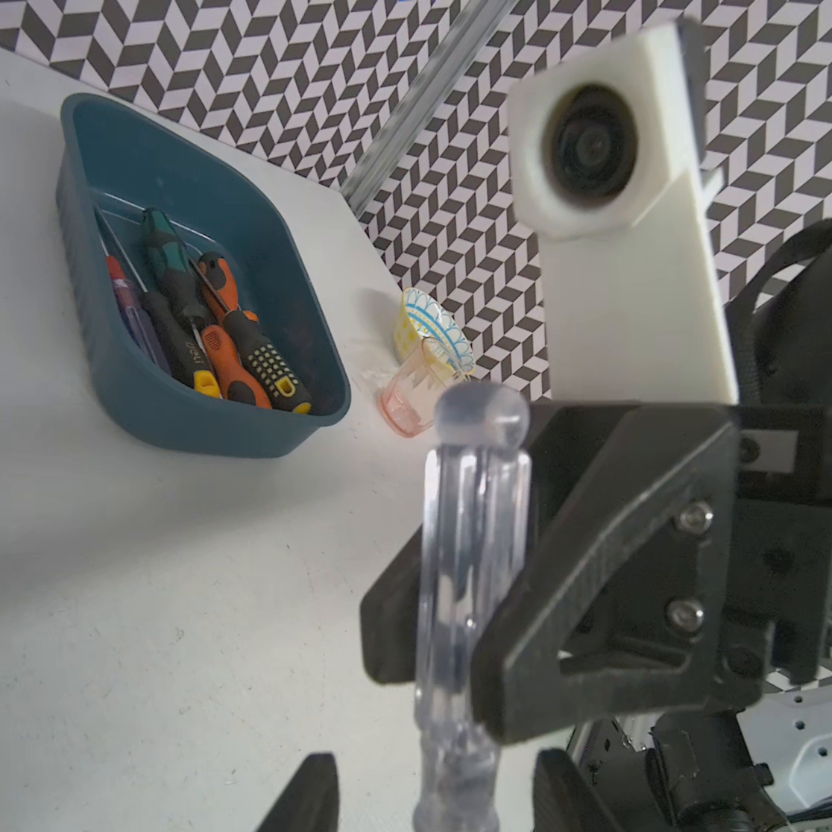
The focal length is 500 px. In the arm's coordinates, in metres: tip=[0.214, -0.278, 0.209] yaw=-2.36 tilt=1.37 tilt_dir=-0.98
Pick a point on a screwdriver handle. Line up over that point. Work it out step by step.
Screwdriver handle: pixel (463, 527)
Going straight down, the gripper lands at: (402, 752)
Gap right in the picture ~ -0.015 m (measured in the arm's xy plane; from this camera angle, the point appears right of the landing spot)
Gap up in the picture ~ 0.022 m
Picture right, in the arm's axes = (cos(yaw), sin(yaw)) = (cos(-2.36), sin(-2.36)) = (-0.710, -0.704)
Picture up, in the arm's axes = (-sin(yaw), cos(yaw)) = (0.704, -0.710)
Move = gap right * picture right + gap up * picture up = -0.015 * (-0.710, -0.704) + 0.022 * (0.704, -0.710) = (0.026, -0.005) m
New position = tip + move = (0.214, -0.278) + (0.026, -0.005) = (0.240, -0.283) m
Distance to move = sqrt(0.026**2 + (-0.005)**2) = 0.026 m
Lined up already (within 0.02 m)? 0.026 >= 0.02, so no
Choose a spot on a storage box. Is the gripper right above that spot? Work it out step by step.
Storage box: pixel (135, 388)
Going straight down, the gripper lands at: (402, 752)
Gap right in the picture ~ -0.072 m
Gap up in the picture ~ 0.205 m
Picture right, in the arm's axes = (cos(yaw), sin(yaw)) = (cos(-2.36), sin(-2.36)) = (-0.710, -0.704)
Picture up, in the arm's axes = (-sin(yaw), cos(yaw)) = (0.704, -0.710)
Move = gap right * picture right + gap up * picture up = -0.072 * (-0.710, -0.704) + 0.205 * (0.704, -0.710) = (0.195, -0.095) m
New position = tip + move = (0.214, -0.278) + (0.195, -0.095) = (0.409, -0.373) m
Distance to move = sqrt(0.195**2 + (-0.095)**2) = 0.217 m
Lined up (within 0.02 m)? 0.217 >= 0.02, so no
